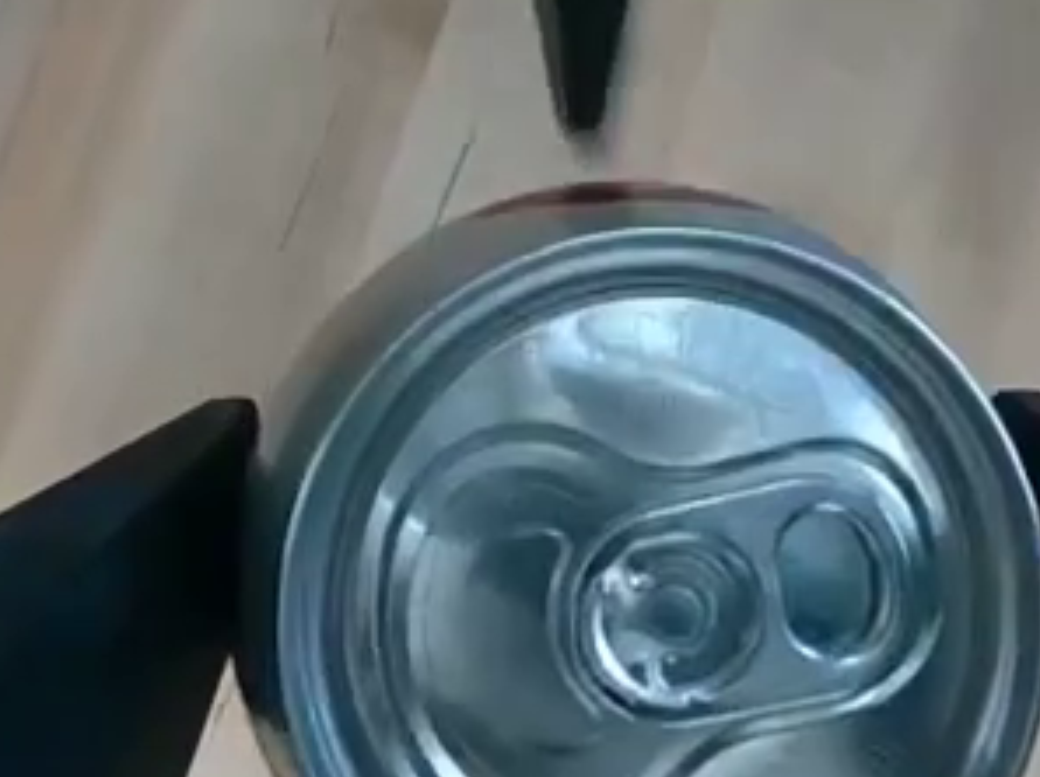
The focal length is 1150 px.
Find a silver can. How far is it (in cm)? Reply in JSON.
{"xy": [646, 642], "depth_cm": 9.2}
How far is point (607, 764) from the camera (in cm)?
9.1
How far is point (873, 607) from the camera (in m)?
0.095
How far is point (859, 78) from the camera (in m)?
0.211
